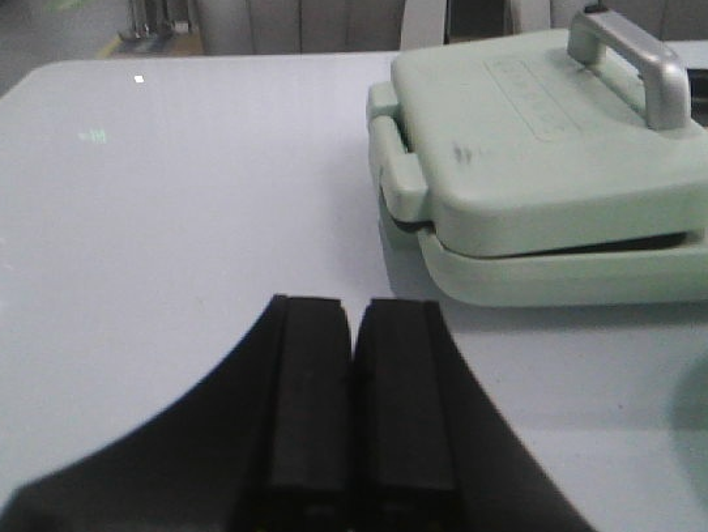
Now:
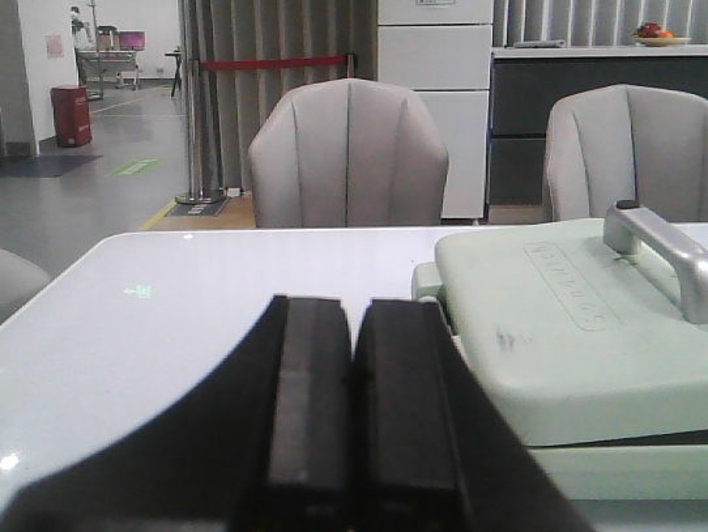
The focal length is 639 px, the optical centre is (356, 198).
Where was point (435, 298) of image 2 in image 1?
[390, 118]
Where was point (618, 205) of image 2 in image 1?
[586, 10]
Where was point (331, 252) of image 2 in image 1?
[283, 80]
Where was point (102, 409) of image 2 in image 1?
[47, 242]
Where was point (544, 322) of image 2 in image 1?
[502, 135]
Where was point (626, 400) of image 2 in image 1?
[582, 208]
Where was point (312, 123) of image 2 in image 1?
out of view
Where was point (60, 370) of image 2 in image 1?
out of view
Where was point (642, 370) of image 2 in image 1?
[600, 178]
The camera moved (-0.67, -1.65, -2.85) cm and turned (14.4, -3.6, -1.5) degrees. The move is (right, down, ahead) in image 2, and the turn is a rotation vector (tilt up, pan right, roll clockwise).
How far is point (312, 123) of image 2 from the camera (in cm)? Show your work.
Match in image 1: out of view, so can't triangulate
Estimated depth ~ 163.9 cm
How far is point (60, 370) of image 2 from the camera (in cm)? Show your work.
Match in image 1: out of view, so can't triangulate
Estimated depth ~ 56.7 cm
